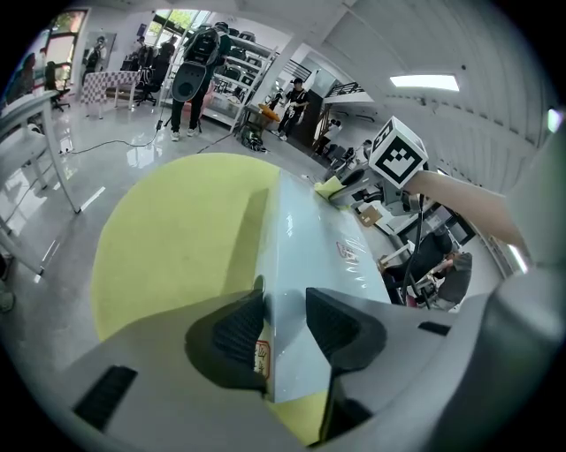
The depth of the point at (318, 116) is 506.9 cm.
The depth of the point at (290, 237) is 15.0 cm.
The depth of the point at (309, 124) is 479.8 cm.
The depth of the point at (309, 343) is 9.7 cm.
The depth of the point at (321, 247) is 16.1 cm.
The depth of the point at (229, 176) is 24.8 cm.
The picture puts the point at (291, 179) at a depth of 24.9 cm.
